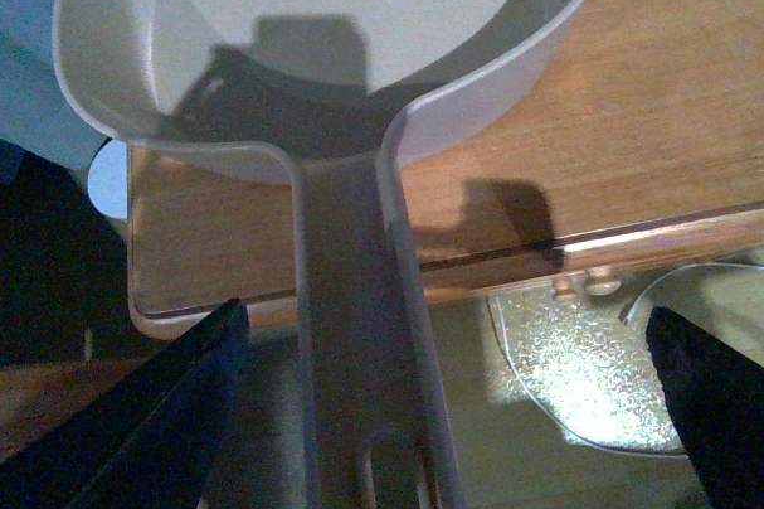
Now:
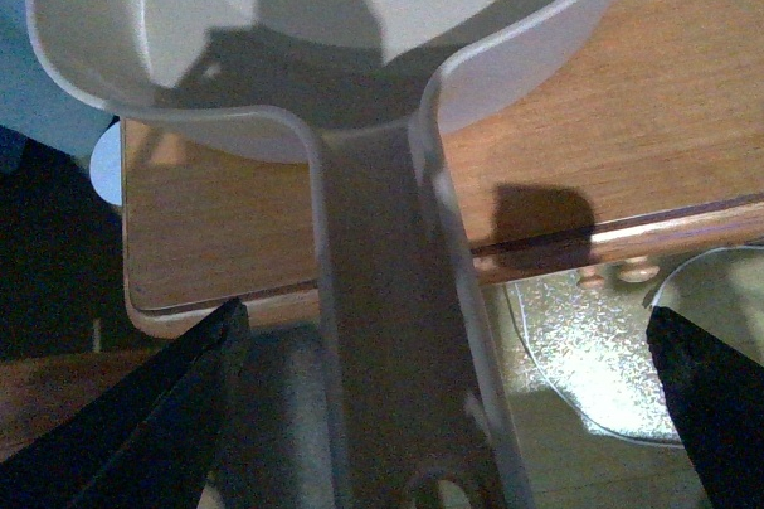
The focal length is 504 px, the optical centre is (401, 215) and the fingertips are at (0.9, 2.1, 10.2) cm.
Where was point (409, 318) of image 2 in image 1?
[366, 319]
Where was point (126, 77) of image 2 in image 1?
[134, 108]
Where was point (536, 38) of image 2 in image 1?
[487, 85]
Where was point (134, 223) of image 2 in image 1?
[138, 236]
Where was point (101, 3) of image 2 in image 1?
[115, 42]
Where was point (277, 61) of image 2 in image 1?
[270, 91]
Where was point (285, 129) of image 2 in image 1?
[272, 159]
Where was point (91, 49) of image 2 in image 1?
[106, 85]
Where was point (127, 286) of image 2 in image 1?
[131, 292]
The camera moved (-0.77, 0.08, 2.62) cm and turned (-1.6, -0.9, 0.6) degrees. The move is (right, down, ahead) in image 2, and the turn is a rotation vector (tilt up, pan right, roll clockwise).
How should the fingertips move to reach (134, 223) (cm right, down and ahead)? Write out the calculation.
In image 1: (138, 236)
Lens distortion: small
Without the rotation = (138, 236) rotated by (1.6, 0.9, -0.6) degrees = (148, 224)
Parallax in x = 148 − 134 = 14 px
Pixels from centre = 148 − 401 = -253 px
Depth = (focal length × move right − pixels from centre × move ahead) / parallax = (504 × (-0.77) − (-253) × 2.62) / 14 = (-388.08 − (-662.86)) / 14 = 274.78 / 14 = 19.6 cm
Right of the camera = (x − centre x) × depth / focal length = (134 − 401) × 19.6 / 504 = -10.4 cm
Down from the camera = (y − centre y) × depth / focal length = (223 − 215) × 19.6 / 504 = 0.3 cm
From the fingertips = (right, down, depth) − fingertips = (-10.4, 0.3, 19.6) − (0.9, 2.1, 10.2) = (-11.3, -1.8, 9.4) cm
Between the fingers? no
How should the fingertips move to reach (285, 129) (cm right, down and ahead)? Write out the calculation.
In image 1: (272, 159)
Lens distortion: small
Without the rotation = (272, 159) rotated by (1.6, 0.9, -0.6) degrees = (279, 146)
Parallax in y = 146 − 129 = 17 px
Pixels from centre = 146 − 215 = -69 px
Depth = (focal length × move down − pixels from centre × move ahead) / parallax = (504 × 0.08 − (-69) × 2.62) / 17 = (40.32 − (-180.78)) / 17 = 221.1 / 17 = 13.0 cm
Right of the camera = (x − centre x) × depth / focal length = (285 − 401) × 13.0 / 504 = -3.0 cm
Down from the camera = (y − centre y) × depth / focal length = (129 − 215) × 13.0 / 504 = -2.2 cm
From the fingertips = (right, down, depth) − fingertips = (-3.0, -2.2, 13.0) − (0.9, 2.1, 10.2) = (-3.9, -4.3, 2.8) cm
Between the fingers? no
